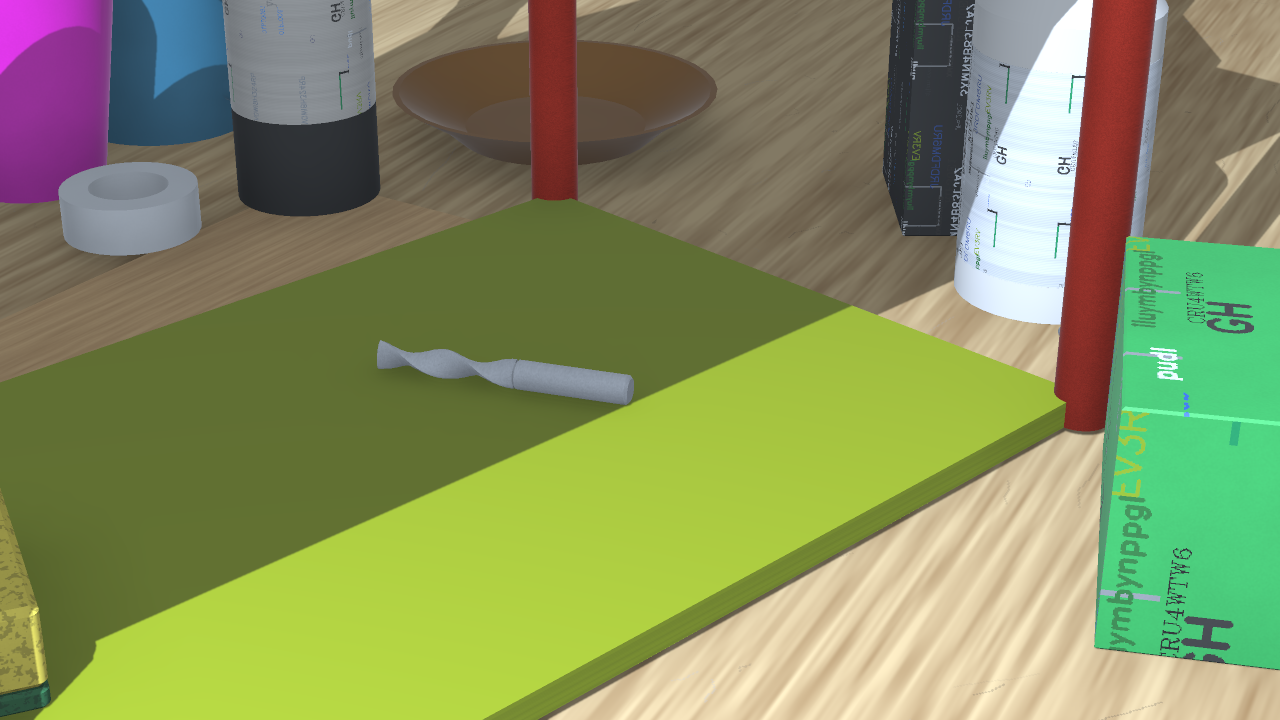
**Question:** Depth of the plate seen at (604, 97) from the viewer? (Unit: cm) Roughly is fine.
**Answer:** 101 cm

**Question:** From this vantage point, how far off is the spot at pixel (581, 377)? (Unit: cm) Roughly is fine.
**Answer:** 70 cm

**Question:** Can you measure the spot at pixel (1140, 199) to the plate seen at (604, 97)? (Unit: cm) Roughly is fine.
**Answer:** 31 cm

